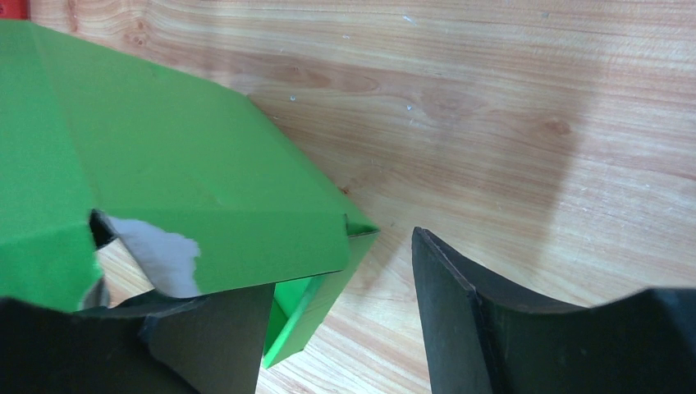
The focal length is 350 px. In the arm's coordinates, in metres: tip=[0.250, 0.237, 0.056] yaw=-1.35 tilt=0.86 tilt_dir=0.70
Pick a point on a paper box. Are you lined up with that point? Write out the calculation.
Paper box: at (136, 143)
Going straight down, the gripper lands at: (374, 218)
Gap right in the image ≈ -0.021 m
Gap up in the image ≈ 0.040 m
Image right, in the arm's axes = (cos(yaw), sin(yaw)) = (cos(-1.35), sin(-1.35)) = (0.219, -0.976)
Image up, in the arm's axes = (-sin(yaw), cos(yaw)) = (0.976, 0.219)
Move = gap right * image right + gap up * image up = -0.021 * (0.219, -0.976) + 0.040 * (0.976, 0.219) = (0.034, 0.029) m
New position = tip + move = (0.250, 0.237) + (0.034, 0.029) = (0.284, 0.266) m
Distance to move = sqrt(0.034^2 + 0.029^2) = 0.045 m
Lined up (within 0.02 m)? 0.045 >= 0.02, so no
